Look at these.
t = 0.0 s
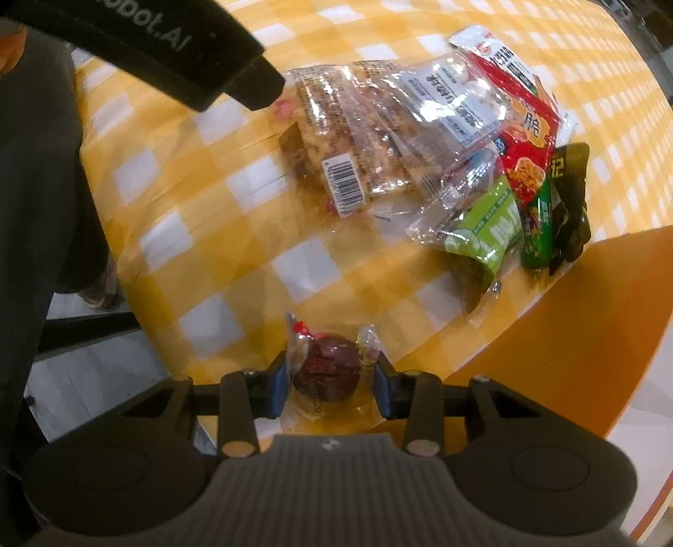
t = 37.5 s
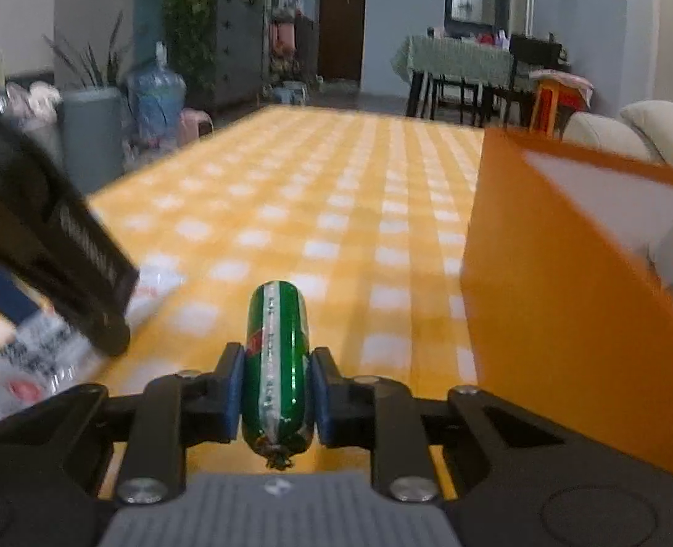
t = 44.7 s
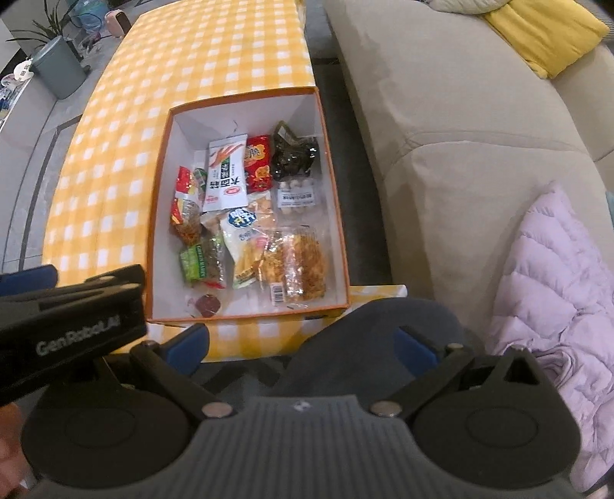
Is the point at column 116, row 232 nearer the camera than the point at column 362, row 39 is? yes
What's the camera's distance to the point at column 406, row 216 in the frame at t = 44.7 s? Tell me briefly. Its depth is about 21.2 inches.
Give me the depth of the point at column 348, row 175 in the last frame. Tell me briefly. It's 36.2 inches away.
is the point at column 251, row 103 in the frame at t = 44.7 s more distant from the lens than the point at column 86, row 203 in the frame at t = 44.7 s no
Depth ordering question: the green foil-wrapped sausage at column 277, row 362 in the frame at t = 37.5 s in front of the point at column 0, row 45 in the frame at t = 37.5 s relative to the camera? yes
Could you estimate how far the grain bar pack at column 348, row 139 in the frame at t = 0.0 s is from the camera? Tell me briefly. Estimated at 5.4 inches.
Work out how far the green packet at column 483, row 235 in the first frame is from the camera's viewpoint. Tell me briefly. About 5.0 inches from the camera.
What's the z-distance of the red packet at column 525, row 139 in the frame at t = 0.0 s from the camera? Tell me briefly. 6.2 inches.
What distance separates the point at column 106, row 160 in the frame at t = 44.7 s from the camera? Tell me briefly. Maybe 18.4 inches.
